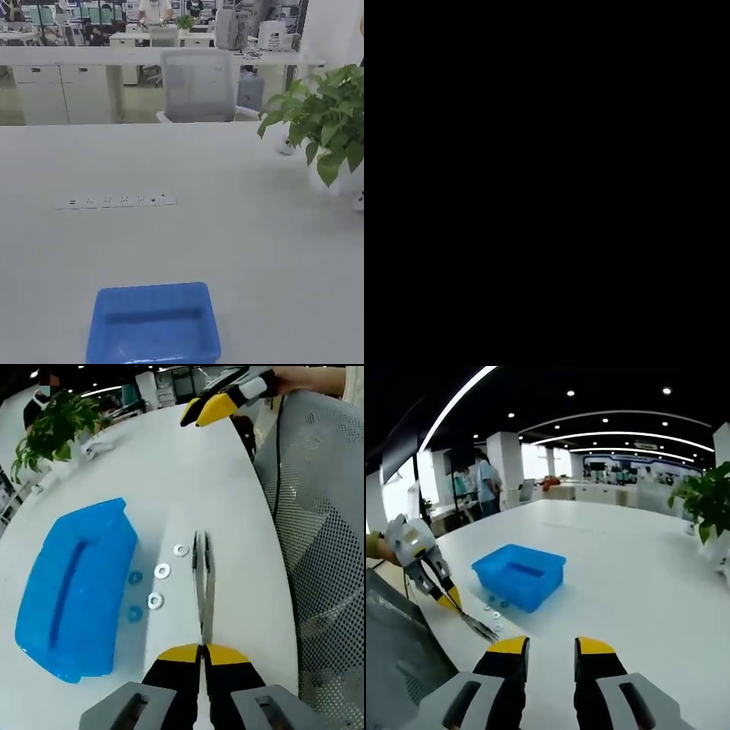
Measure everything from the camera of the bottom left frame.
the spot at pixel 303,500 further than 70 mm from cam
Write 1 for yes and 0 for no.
1
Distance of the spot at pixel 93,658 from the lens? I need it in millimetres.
100 mm
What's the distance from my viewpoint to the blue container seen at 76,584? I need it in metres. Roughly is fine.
0.18 m
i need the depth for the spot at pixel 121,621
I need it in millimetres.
145 mm
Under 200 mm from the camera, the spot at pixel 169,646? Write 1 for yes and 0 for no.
1
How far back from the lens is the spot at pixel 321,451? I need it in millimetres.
130 mm
